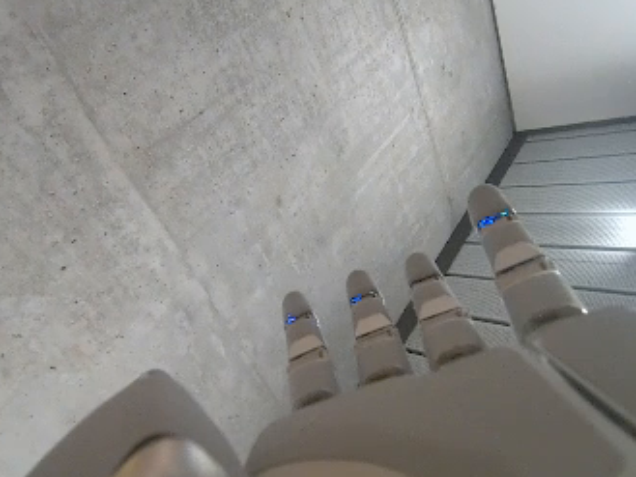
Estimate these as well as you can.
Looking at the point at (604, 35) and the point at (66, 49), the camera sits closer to the point at (66, 49).
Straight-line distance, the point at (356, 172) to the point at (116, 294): 91.3 centimetres.
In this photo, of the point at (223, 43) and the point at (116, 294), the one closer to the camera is the point at (116, 294).
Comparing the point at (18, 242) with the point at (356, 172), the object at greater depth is the point at (356, 172).
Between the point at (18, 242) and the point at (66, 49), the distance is 36.5 centimetres.
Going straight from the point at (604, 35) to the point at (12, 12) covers 228.4 centimetres.
